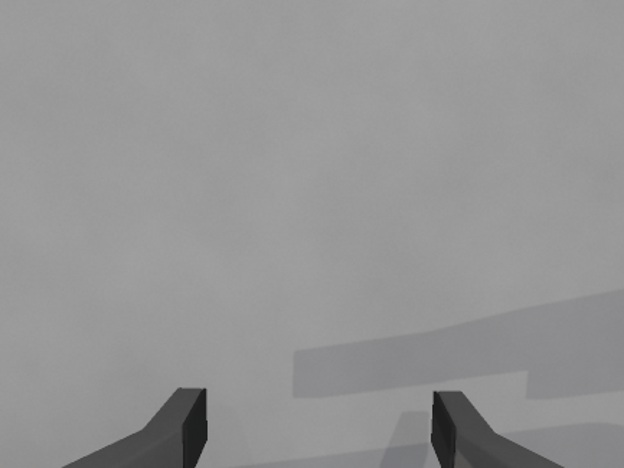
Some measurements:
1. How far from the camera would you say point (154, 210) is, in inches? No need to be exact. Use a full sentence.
Point (154, 210) sits 6 inches from the camera.
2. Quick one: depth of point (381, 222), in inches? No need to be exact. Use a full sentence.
The estimated depth of point (381, 222) from the camera is 6 inches.
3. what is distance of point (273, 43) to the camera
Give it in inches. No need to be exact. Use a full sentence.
Point (273, 43) lies at roughly 6 inches from the camera.
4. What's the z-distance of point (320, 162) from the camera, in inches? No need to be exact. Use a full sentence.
Point (320, 162) sits 6 inches from the camera.
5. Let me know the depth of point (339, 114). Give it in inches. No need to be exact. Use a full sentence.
Point (339, 114) appears at a camera distance of 6 inches.
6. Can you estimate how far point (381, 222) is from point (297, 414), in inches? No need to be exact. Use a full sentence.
Measured point to point, point (297, 414) and point (381, 222) are 3 inches apart.
